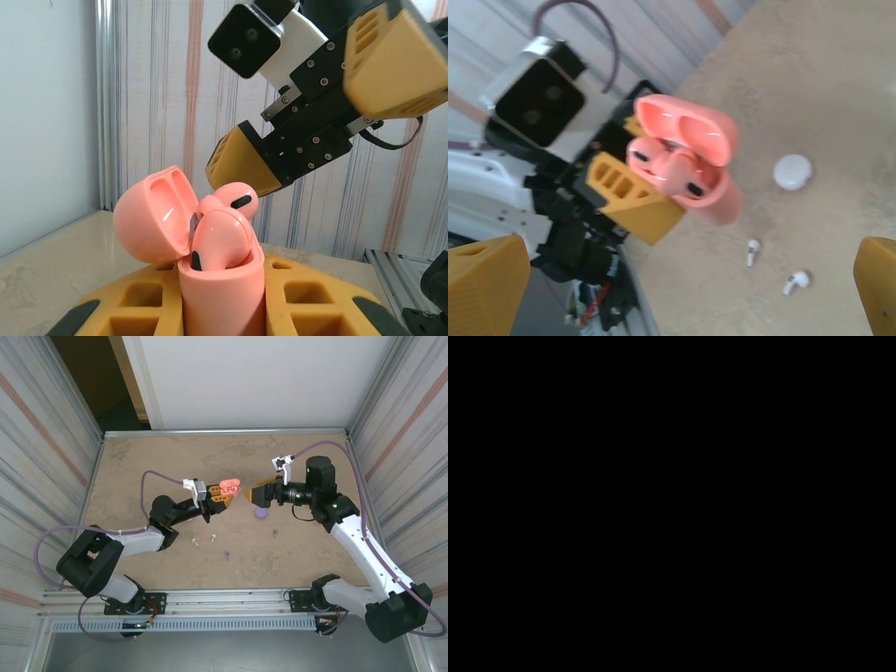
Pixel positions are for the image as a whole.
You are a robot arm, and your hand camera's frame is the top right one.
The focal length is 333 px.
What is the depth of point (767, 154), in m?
0.494
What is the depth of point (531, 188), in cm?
31.7
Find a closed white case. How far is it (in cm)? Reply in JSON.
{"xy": [794, 171], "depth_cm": 42.5}
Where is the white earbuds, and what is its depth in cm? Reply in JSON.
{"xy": [753, 251], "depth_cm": 41.1}
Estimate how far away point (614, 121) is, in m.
0.207
